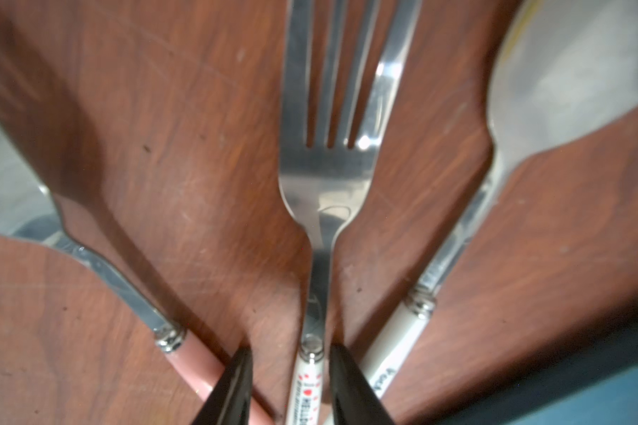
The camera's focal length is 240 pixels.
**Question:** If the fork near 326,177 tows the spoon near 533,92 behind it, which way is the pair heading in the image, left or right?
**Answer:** left

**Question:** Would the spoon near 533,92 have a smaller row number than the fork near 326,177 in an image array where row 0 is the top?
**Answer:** yes

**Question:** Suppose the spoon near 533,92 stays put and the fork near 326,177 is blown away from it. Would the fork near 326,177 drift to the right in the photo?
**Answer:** no

